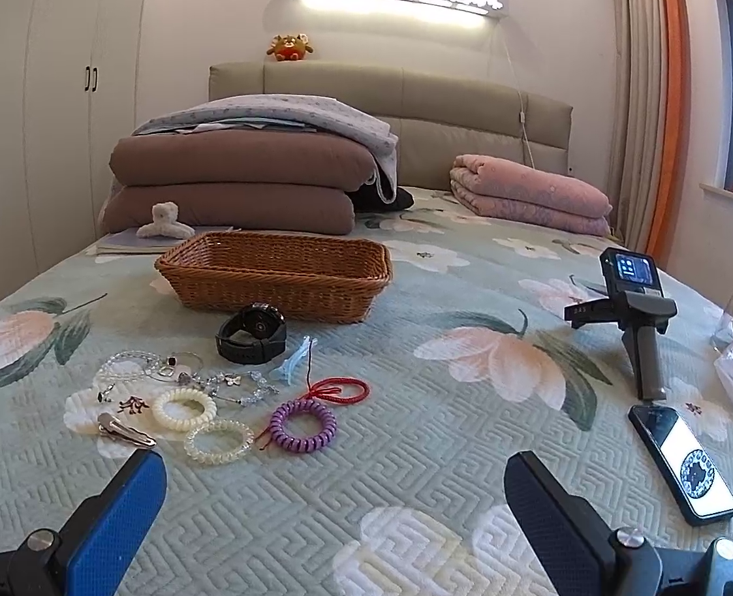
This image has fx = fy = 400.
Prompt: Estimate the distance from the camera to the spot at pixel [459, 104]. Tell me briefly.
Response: Roughly 6.0 ft from the viewpoint.

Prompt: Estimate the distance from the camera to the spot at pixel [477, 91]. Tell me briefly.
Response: Roughly 5.9 ft from the viewpoint.

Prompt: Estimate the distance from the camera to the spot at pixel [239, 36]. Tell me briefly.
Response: Roughly 5.8 ft from the viewpoint.

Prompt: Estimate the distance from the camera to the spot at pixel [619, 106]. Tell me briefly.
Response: Roughly 6.1 ft from the viewpoint.

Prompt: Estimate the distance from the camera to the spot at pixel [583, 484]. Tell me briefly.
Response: Roughly 0.9 ft from the viewpoint.

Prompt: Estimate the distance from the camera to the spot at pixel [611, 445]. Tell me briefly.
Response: Roughly 1.0 ft from the viewpoint.

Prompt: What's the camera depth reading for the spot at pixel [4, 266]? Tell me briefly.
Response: Approximately 3.3 ft.

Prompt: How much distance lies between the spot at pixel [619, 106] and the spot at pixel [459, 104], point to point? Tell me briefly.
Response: About 3.6 ft.

